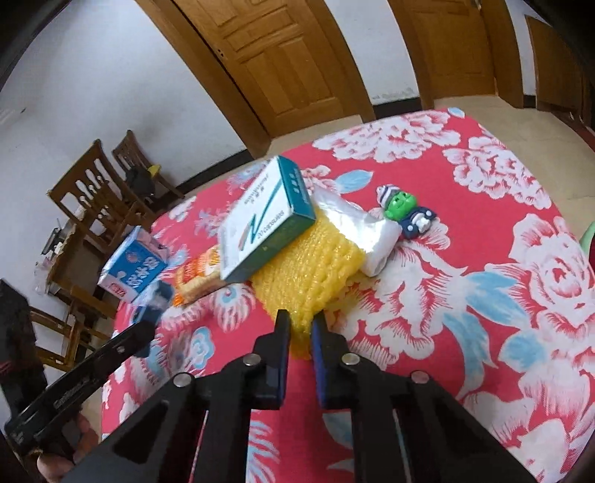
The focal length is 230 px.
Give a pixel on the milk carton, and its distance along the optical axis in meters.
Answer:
(134,269), 0.257 meters

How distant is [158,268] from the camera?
0.898 ft

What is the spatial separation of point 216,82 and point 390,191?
1.737 meters

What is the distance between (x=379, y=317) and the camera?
0.126 m

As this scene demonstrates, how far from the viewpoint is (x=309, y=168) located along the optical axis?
0.250m

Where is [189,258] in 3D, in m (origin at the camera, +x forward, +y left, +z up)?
(0.258, 0.134, 0.000)

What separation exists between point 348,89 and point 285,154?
1.505 m

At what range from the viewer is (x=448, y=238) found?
0.131 metres

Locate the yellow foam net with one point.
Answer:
[312,268]

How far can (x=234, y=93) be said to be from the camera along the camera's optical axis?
1372 mm

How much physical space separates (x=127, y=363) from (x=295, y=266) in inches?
10.51

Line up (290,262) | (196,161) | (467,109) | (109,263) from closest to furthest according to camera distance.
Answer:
(290,262), (109,263), (467,109), (196,161)

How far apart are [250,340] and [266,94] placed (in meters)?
1.873

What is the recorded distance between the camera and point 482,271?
0.107 m

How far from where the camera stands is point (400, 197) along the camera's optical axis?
5.60 inches

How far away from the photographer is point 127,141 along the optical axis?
1.386 m

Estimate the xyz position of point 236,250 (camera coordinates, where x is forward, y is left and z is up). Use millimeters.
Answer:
(155, 43, 5)

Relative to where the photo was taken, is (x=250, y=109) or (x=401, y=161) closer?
(x=401, y=161)

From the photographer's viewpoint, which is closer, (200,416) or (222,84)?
(200,416)
